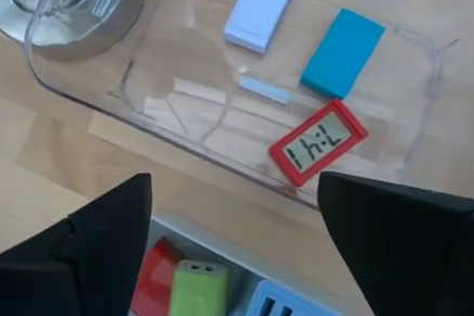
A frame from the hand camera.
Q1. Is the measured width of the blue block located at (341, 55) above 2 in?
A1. Nope

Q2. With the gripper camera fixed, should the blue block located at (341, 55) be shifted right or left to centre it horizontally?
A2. Left

